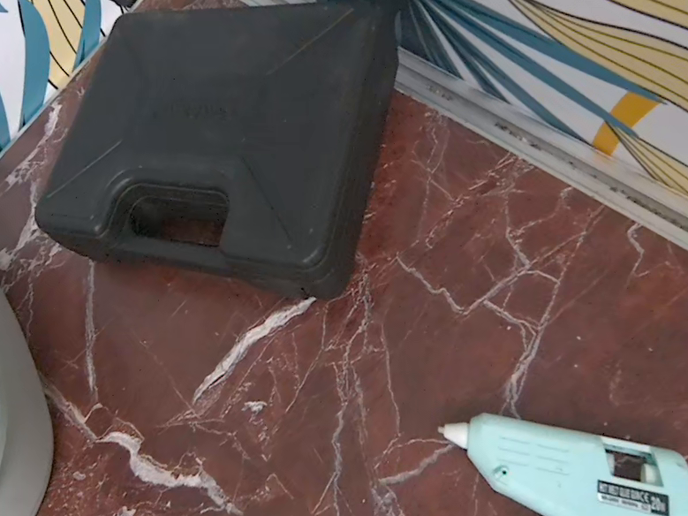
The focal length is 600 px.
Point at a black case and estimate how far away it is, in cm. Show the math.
Location: (214, 167)
Endpoints: (191, 268), (240, 9)
Size in the image = sqrt((240 - 191)^2 + (268 - 9)^2) = 264 px
True size: about 18.1 cm
Depth = focal length * true size / size in the image = 600 * 18.1 / 264 = 41.1 cm
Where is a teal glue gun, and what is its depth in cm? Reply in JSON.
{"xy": [614, 487], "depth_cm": 27.7}
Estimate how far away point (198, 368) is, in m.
0.410
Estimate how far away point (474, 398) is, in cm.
33.7
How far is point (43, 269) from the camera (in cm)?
50.0
